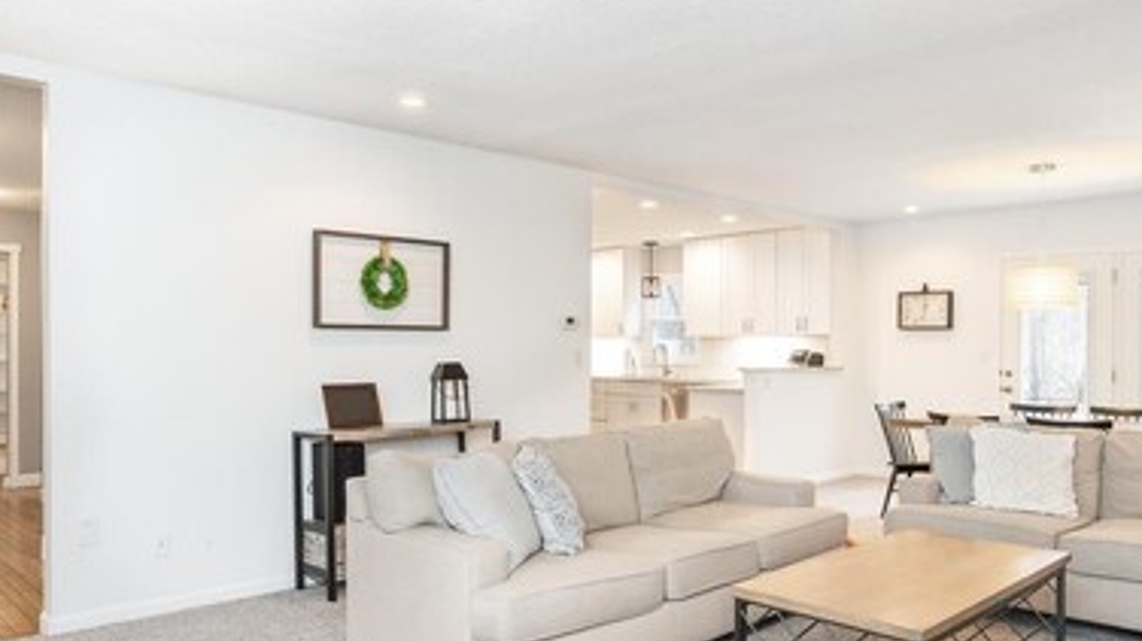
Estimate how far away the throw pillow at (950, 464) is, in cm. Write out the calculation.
Opposite edges: (950, 425), (956, 503)
True size ≈ 39.9 cm
Size in pixels = √((956 − 950)² + (503 − 425)²) = 78 px
Focal length ≈ 910 px
Distance = focal length × true size / size in pixels = 910 × 39.9 / 78 = 465.5 cm
